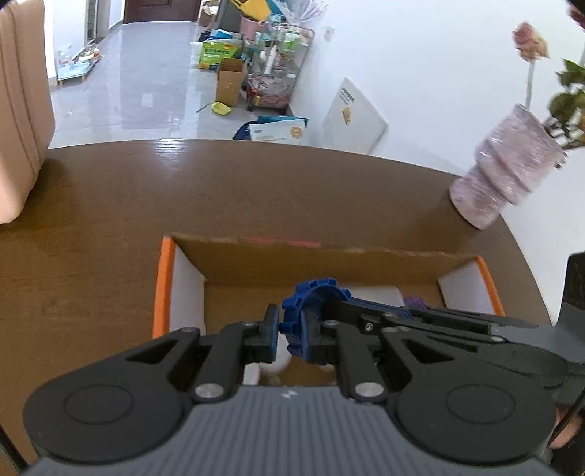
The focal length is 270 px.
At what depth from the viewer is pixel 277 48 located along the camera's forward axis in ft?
4.614

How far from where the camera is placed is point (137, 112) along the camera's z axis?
1.463m

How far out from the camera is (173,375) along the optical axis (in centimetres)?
6.4

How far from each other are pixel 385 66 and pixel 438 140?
1.415ft

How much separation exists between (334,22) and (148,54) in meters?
2.013

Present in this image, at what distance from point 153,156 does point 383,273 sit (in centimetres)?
29.6

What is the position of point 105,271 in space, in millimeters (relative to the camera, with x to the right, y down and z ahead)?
(-167, 24, 204)

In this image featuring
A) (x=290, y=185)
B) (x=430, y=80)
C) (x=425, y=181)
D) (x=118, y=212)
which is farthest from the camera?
(x=430, y=80)

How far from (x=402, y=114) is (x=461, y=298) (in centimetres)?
81.7

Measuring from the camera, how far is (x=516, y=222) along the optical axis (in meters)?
0.504

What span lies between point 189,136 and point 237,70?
68.1 centimetres

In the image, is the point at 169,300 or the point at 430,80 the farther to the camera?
the point at 430,80

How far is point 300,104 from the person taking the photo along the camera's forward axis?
1.606 m

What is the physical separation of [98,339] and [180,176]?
0.197m

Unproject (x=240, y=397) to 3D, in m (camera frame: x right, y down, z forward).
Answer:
(-0.012, 0.036, 0.056)

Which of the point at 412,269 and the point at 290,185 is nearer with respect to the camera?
the point at 412,269

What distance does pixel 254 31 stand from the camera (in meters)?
1.697

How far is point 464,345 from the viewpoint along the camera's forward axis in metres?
0.103

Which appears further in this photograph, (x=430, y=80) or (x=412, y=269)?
(x=430, y=80)

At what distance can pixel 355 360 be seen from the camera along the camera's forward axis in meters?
0.073

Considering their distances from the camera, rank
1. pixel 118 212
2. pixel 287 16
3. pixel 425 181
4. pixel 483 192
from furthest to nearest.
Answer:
pixel 287 16 > pixel 425 181 > pixel 483 192 > pixel 118 212

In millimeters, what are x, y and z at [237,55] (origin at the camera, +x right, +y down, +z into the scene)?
(-460, -1624, 1916)

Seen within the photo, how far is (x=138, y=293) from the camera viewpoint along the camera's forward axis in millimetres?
206
